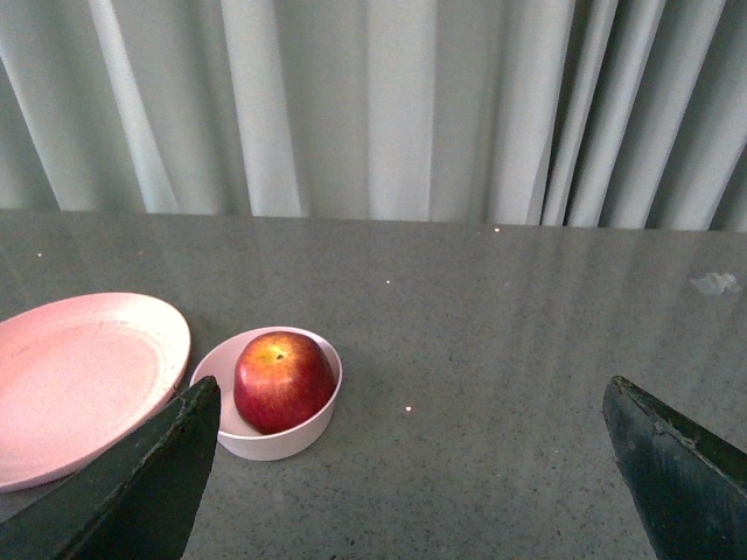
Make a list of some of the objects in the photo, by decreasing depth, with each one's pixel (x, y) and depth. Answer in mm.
- gray curtain: [622, 113]; 576 mm
- pink plate: [78, 375]; 431 mm
- red apple: [283, 379]; 341 mm
- pink bowl: [238, 438]; 325 mm

